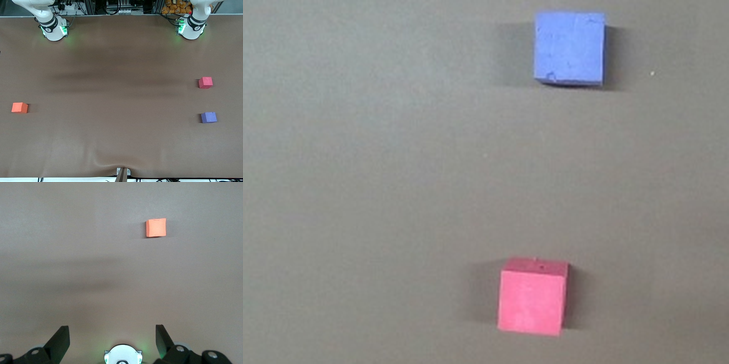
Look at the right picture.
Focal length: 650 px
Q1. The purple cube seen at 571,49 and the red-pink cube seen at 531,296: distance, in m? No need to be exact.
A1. That's roughly 0.23 meters.

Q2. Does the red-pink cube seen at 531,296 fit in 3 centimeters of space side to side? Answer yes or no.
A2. No.

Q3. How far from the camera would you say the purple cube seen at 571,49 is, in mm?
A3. I'd say 572 millimeters.

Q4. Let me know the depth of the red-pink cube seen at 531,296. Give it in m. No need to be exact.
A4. I'd say 0.61 meters.

